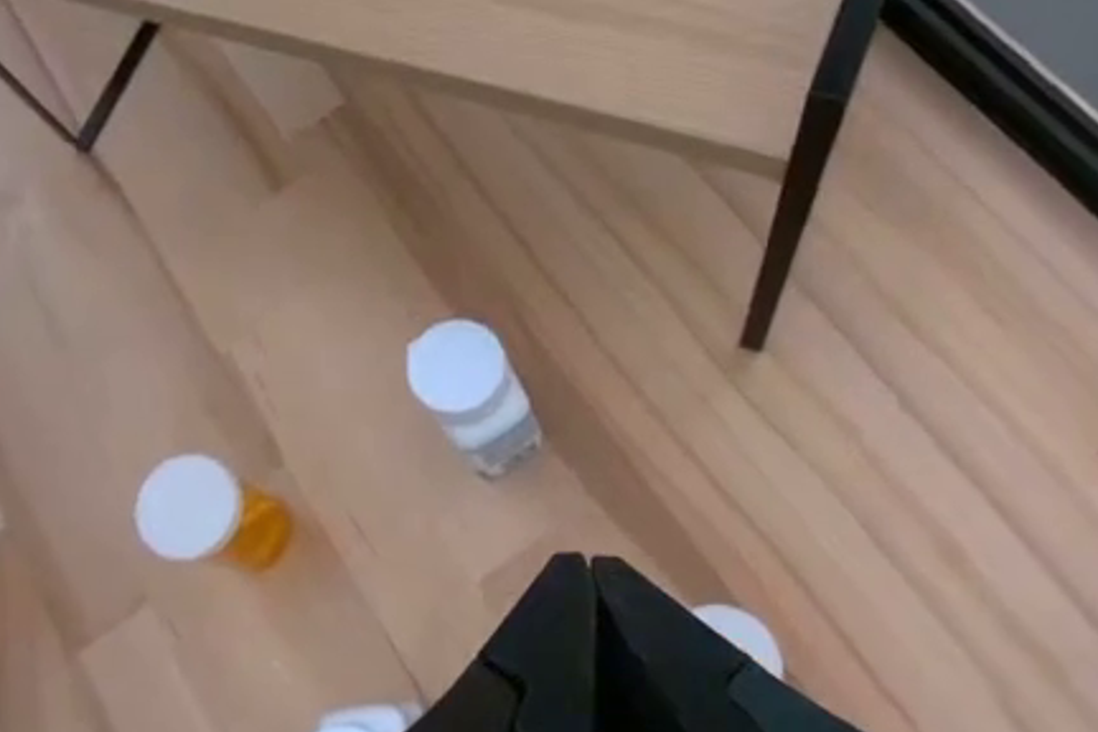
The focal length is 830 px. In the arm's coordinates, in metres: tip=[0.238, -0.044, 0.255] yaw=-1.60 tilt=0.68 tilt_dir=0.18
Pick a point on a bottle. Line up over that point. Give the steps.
Bottle: at (458, 372)
Spot straight below the gripper: (641, 668)
Gap right in the image ≈ -0.064 m
Gap up in the image ≈ 0.108 m
Image right, in the arm's axes = (cos(yaw), sin(yaw)) = (cos(-1.60), sin(-1.60)) = (-0.029, -1.000)
Image up, in the arm's axes = (-sin(yaw), cos(yaw)) = (1.000, -0.029)
Move = gap right × image right + gap up × image up = -0.064 × (-0.029, -1.000) + 0.108 × (1.000, -0.029) = (0.110, 0.061) m
Target = tip + move = (0.238, -0.044) + (0.110, 0.061) = (0.348, 0.017) m
Distance to move = √(0.110² + 0.061²) = 0.126 m
Lined up before the move (within 0.02 m)? 0.126 ≥ 0.02, so no
